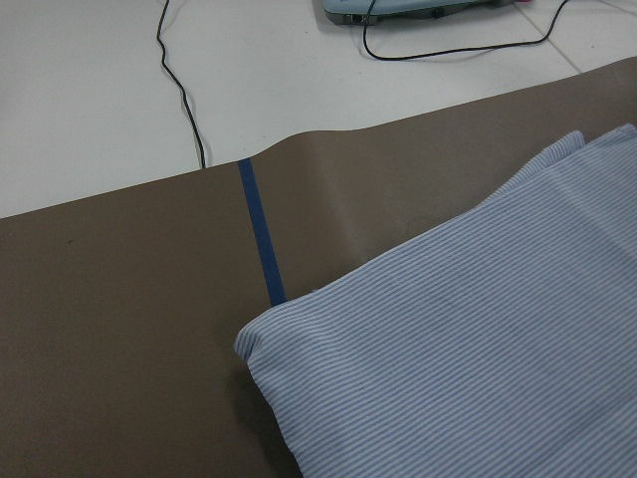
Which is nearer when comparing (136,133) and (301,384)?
(301,384)

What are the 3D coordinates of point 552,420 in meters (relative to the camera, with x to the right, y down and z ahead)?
(0.121, 0.092, 0.238)

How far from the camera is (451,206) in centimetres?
32.3

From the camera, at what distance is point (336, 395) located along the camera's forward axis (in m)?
0.237

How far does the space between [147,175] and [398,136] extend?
284 mm

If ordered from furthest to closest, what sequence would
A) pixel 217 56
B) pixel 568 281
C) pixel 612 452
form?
pixel 217 56
pixel 568 281
pixel 612 452

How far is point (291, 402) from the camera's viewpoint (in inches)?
9.37

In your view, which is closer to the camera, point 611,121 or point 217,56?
point 611,121

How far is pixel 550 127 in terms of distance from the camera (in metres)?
0.356

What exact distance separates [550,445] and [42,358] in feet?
0.958

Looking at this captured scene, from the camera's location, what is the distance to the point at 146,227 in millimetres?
332

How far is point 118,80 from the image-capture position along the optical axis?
23.63 inches

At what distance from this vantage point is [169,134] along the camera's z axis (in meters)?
0.536

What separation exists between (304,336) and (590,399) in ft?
0.508

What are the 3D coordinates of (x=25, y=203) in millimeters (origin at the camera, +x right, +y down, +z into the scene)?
(-311, -40, 489)

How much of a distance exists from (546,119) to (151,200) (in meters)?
0.310

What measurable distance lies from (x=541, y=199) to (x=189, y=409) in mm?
263

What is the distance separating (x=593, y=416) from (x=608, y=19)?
57.5 cm

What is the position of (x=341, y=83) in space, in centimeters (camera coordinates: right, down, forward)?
(2.8, -19.4, 56.7)

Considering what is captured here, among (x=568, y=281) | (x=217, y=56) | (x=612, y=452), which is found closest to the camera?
(x=612, y=452)

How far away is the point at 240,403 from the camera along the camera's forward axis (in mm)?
259

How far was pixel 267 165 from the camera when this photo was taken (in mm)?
356

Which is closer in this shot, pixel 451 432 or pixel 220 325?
pixel 451 432
